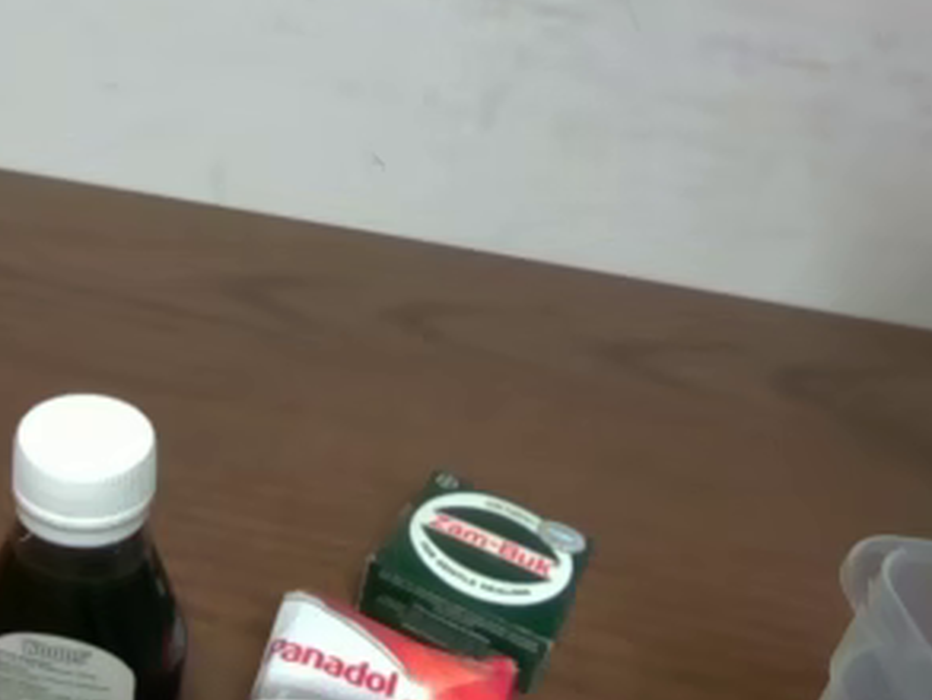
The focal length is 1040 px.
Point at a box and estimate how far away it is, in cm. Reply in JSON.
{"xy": [472, 571], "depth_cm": 33.2}
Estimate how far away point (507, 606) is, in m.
0.323
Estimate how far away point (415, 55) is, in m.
0.559
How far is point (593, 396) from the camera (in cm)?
49.6
